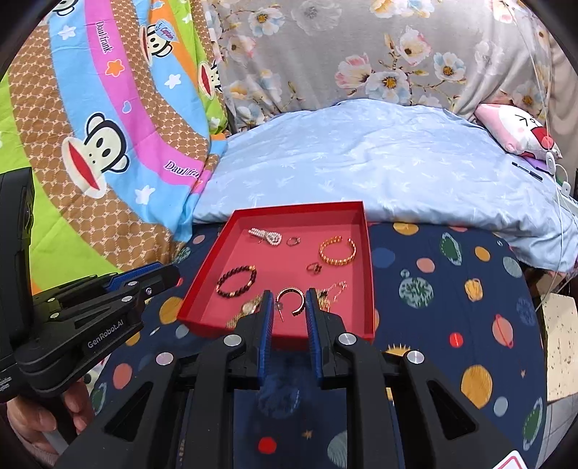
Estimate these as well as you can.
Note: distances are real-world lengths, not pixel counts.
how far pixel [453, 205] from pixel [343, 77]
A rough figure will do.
841 millimeters

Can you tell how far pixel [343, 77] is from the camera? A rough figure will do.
803 millimeters.

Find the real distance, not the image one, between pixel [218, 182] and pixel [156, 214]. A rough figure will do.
Just about 188 millimeters.

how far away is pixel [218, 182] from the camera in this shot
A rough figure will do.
It's about 554 millimeters away.

